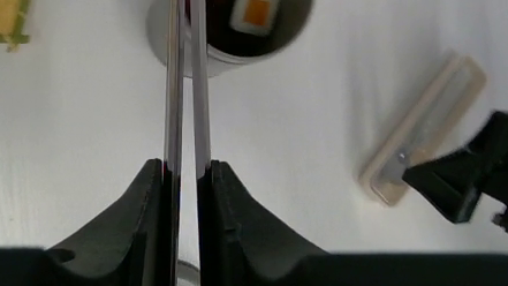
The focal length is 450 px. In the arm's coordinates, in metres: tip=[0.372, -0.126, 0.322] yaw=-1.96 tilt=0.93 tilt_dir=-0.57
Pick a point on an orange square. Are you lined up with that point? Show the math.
Orange square: pixel (258, 7)
Going straight down, the gripper lands at: (119, 143)
Error right in the image ≈ 0.107 m
Error up in the image ≈ 0.119 m
Image right, in the arm's axes = (cos(yaw), sin(yaw)) = (cos(-1.96), sin(-1.96)) = (-0.379, -0.925)
Image up, in the arm's axes = (-sin(yaw), cos(yaw)) = (0.925, -0.379)
Move = error right × image right + error up × image up = 0.107 × (-0.379, -0.925) + 0.119 × (0.925, -0.379) = (0.070, -0.144) m
New position = tip + move = (0.372, -0.126) + (0.070, -0.144) = (0.442, -0.270) m
Distance to move = √(0.070² + (-0.144)²) = 0.160 m
Lined up (within 0.02 m)? 0.160 ≥ 0.02, so no
